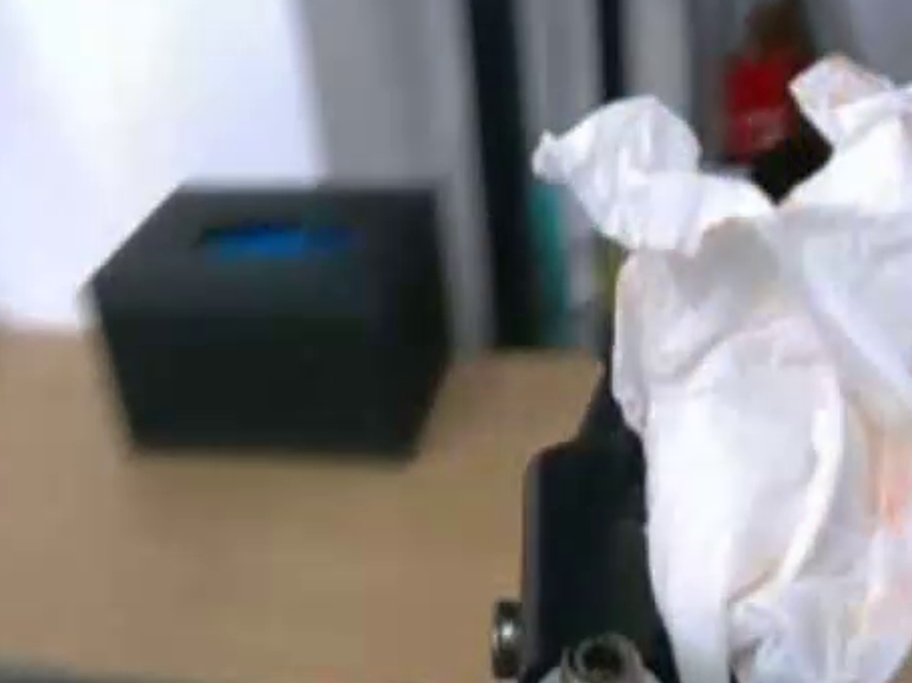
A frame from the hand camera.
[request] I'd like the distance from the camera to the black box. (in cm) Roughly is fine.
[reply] around 59 centimeters
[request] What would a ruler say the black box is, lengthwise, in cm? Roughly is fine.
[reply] around 22 centimeters
